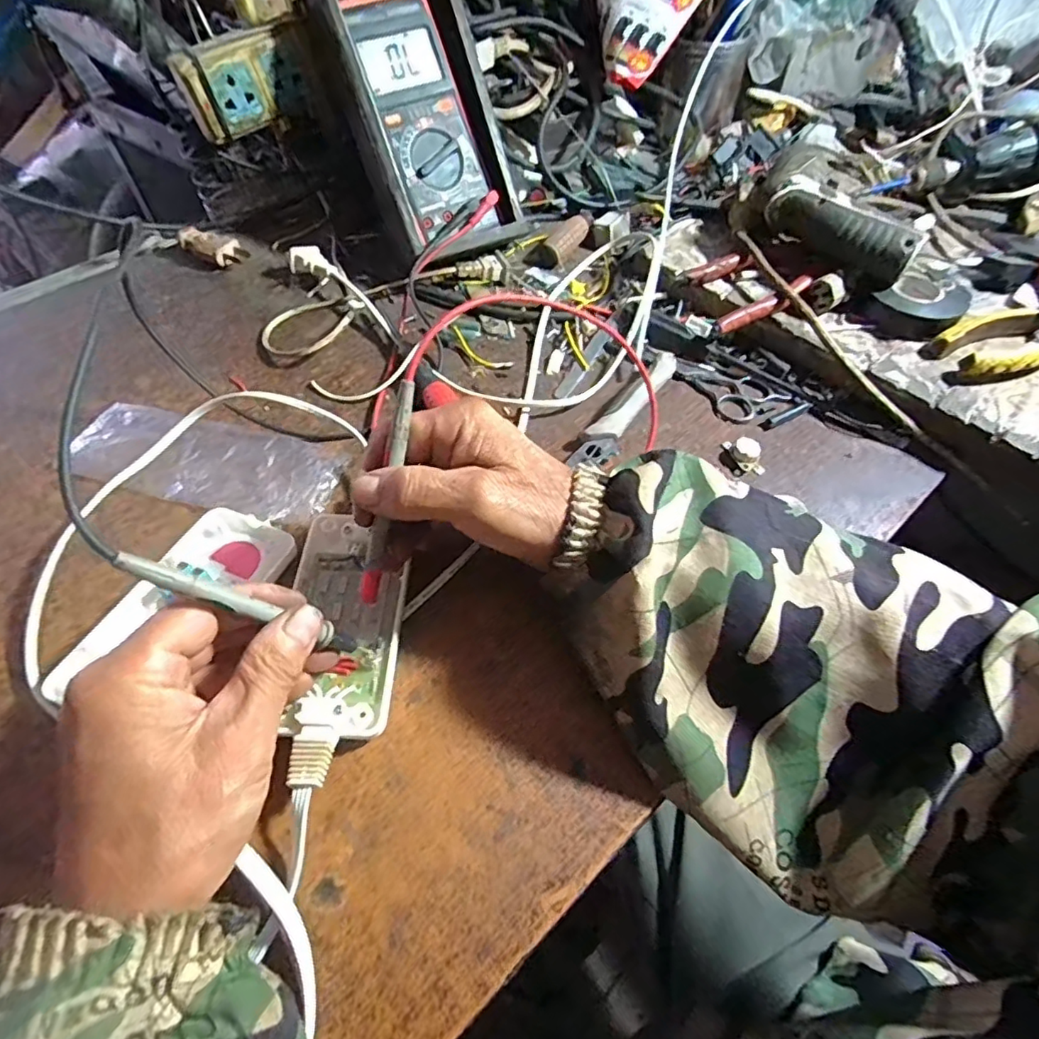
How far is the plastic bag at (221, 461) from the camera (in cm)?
37.4
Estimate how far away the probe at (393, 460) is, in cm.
27.6
